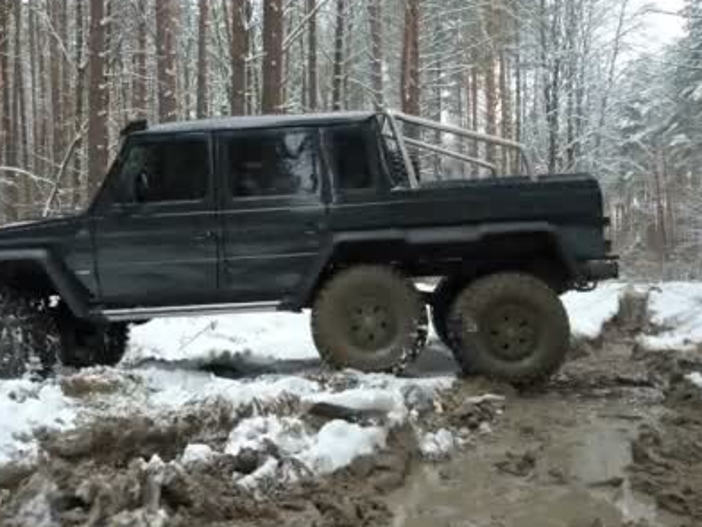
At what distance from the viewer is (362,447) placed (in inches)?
179

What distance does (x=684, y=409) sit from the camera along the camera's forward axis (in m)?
5.90

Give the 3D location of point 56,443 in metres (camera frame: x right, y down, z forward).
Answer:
(-1.54, 0.94, 4.22)

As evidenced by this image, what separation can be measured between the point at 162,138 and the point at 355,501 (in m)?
3.56

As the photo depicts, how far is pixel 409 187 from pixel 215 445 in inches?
111

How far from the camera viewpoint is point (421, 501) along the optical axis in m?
4.15

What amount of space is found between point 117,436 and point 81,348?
9.89 feet

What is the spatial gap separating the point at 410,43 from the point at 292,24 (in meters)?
9.92

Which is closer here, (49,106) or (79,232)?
(79,232)

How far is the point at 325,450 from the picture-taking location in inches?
173

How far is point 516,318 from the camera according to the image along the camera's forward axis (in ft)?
20.7

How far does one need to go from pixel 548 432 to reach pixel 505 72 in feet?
86.8

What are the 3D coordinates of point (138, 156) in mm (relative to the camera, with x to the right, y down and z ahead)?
(-1681, -844, 6375)

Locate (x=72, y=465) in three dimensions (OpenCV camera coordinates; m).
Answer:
(-1.42, 1.03, 4.12)

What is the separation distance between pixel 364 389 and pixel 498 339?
1.44 m

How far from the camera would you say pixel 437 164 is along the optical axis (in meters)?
16.7

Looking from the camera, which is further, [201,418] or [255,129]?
[255,129]

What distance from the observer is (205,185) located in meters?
6.38

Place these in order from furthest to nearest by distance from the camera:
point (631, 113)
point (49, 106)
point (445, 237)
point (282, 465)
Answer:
1. point (631, 113)
2. point (49, 106)
3. point (445, 237)
4. point (282, 465)

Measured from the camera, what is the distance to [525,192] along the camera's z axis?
6.12 meters

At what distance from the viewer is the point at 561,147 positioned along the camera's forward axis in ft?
77.6

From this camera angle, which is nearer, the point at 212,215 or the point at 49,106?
the point at 212,215

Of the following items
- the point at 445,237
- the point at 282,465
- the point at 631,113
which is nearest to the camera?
the point at 282,465
